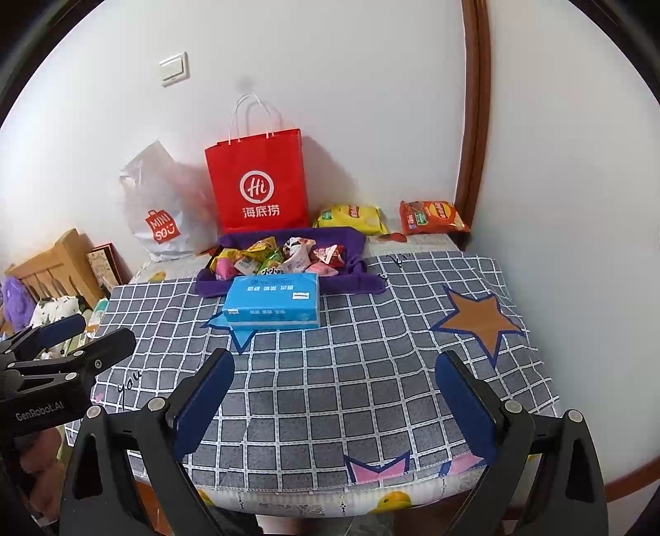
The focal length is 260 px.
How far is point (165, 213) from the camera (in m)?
0.518
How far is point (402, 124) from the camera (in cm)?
56.7
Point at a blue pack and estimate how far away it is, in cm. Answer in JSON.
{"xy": [276, 300], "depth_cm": 38.9}
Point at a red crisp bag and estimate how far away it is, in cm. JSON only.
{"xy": [420, 216], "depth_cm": 65.6}
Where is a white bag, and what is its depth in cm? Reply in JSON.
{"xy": [168, 203], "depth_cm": 50.2}
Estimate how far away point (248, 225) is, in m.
0.618
